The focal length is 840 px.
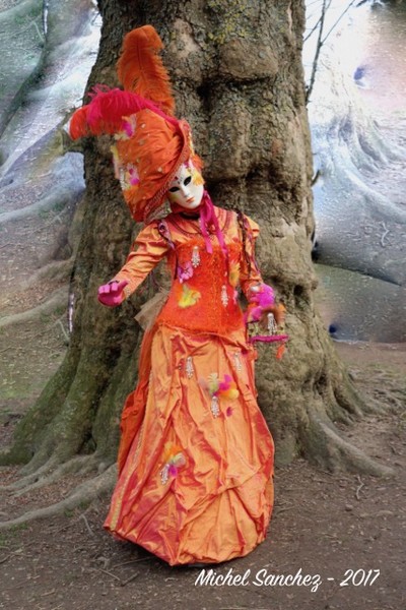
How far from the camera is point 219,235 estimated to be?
11.1ft

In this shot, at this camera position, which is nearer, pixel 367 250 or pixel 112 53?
pixel 112 53

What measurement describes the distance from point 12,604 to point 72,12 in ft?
35.5

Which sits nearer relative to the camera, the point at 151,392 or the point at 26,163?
the point at 151,392

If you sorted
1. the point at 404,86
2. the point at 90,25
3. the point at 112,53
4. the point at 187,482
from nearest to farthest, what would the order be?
the point at 187,482 < the point at 112,53 < the point at 404,86 < the point at 90,25

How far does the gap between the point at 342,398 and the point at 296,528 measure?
1.34 m

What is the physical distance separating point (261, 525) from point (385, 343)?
15.1 feet

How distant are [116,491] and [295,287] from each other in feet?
5.21

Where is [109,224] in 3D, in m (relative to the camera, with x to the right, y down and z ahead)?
(-0.50, -0.43, 4.50)

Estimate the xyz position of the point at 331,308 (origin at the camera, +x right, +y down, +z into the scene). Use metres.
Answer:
(1.26, 0.03, 8.20)

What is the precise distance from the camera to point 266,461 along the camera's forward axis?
349cm

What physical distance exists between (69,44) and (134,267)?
32.7 ft

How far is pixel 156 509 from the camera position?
10.7 ft

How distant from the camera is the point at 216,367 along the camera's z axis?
11.1 feet

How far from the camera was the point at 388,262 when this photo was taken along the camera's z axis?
8477mm

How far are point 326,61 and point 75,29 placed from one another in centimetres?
430

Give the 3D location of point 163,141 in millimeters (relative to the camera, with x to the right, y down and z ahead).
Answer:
(-153, -636, 3268)

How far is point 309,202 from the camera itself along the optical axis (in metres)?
4.64

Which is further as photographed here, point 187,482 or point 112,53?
point 112,53

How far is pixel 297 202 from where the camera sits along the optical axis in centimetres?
444

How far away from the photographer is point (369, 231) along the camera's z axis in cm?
877

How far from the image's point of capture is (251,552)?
3.40 meters

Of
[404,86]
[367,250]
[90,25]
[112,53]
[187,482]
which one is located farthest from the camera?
[90,25]
